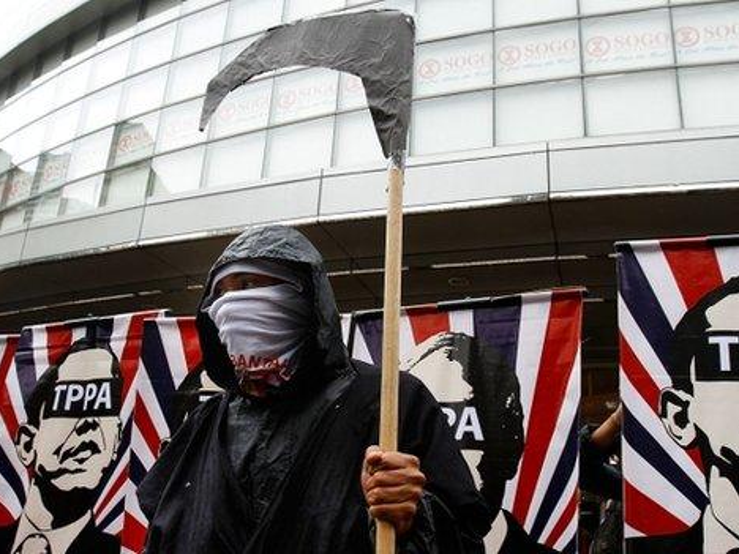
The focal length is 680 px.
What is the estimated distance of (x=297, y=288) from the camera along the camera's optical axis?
208 cm

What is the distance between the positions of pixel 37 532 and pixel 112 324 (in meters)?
1.44

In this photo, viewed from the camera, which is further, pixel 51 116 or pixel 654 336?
pixel 51 116

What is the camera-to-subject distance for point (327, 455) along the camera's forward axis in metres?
1.73

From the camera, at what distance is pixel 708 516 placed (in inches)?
107

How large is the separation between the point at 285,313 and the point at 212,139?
410 inches

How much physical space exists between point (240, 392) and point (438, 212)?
22.7 ft

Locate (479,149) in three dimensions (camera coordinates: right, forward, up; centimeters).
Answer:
(144, 899, 168)

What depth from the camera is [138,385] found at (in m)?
4.51

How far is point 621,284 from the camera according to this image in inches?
124

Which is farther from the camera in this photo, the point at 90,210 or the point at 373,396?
the point at 90,210

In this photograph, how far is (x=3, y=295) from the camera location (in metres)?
13.8

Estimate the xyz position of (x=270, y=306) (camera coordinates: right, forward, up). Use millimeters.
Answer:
(-302, 2082, -92)

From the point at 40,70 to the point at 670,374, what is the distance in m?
17.4

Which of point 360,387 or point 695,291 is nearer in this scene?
point 360,387

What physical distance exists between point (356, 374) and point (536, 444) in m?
1.78

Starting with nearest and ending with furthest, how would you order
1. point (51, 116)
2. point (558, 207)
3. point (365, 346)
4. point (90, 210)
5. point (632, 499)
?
point (632, 499) < point (365, 346) < point (558, 207) < point (90, 210) < point (51, 116)

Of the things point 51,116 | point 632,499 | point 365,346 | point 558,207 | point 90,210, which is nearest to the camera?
point 632,499

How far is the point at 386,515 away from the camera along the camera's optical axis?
4.80ft

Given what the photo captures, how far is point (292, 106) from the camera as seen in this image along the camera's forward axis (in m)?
11.3

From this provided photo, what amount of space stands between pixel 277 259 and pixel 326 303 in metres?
0.21

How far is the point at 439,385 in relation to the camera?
3.71 meters

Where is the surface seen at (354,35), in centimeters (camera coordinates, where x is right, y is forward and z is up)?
(-4, 194, 69)
